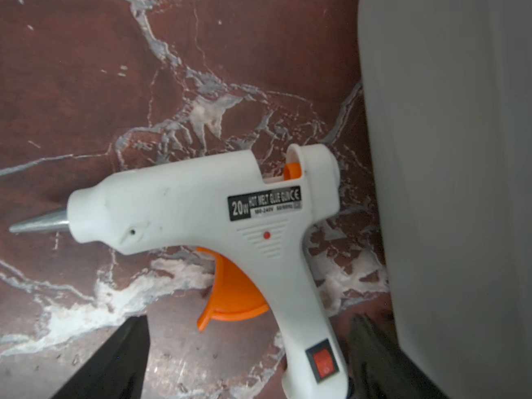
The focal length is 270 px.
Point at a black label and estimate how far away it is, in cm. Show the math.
Location: (264, 204)
Edges: (229, 209), (301, 197)
Span in the image = sqrt((301 - 229)**2 + (209 - 197)**2) = 73 px
Physical span ~ 2.9 cm
Distance = focal length * physical span / span in the image = 270 * 2.9 / 73 = 10.7 cm
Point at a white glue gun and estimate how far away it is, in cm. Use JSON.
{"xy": [201, 208], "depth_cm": 10.4}
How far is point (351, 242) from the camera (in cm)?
13.7
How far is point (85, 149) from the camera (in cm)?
11.7
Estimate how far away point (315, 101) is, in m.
0.131
